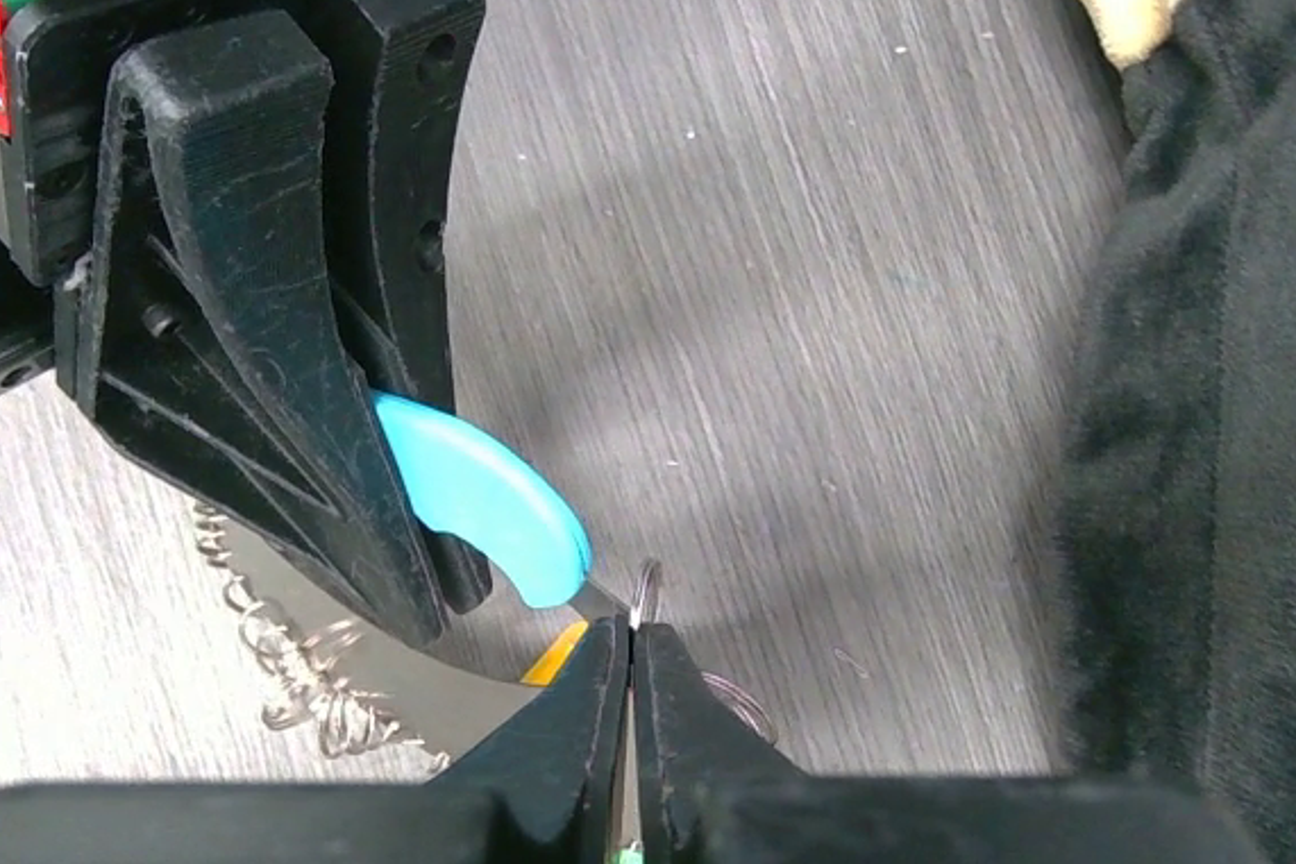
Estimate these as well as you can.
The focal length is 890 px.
Physically, the light-blue curved handle is about five centimetres in length.
